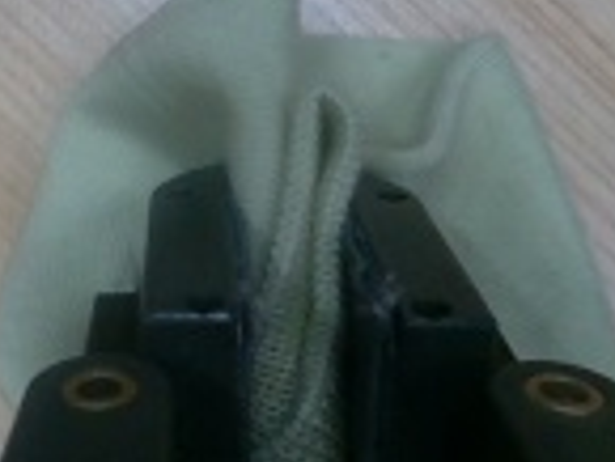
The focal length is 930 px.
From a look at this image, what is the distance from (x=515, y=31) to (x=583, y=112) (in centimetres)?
1.4

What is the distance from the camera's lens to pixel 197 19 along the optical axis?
9.2 cm

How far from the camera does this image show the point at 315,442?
8.3cm

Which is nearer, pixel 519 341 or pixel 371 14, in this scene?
pixel 519 341

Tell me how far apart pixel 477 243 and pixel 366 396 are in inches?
1.09

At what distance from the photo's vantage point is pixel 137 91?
0.093 meters

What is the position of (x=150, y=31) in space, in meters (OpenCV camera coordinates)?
(-0.016, -0.021, 0.094)

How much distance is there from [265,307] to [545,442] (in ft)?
0.090

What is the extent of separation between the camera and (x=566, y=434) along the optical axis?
0.229ft

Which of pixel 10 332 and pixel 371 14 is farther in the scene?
pixel 371 14

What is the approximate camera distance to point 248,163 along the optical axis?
0.295ft

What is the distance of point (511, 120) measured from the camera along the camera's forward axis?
0.103 meters

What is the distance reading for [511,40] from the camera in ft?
0.420

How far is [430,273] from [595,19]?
0.066 metres

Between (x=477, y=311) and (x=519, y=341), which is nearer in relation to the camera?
(x=477, y=311)

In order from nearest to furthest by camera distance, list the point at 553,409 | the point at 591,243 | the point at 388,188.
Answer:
the point at 553,409, the point at 388,188, the point at 591,243

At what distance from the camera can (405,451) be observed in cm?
7.8

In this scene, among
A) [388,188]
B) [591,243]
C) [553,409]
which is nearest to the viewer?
[553,409]

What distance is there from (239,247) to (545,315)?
35 millimetres

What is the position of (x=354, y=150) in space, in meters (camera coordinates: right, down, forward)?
(0.004, -0.008, 0.094)

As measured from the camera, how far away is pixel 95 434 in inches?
2.55

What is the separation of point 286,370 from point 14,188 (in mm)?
49

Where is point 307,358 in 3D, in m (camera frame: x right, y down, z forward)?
(0.000, 0.011, 0.085)
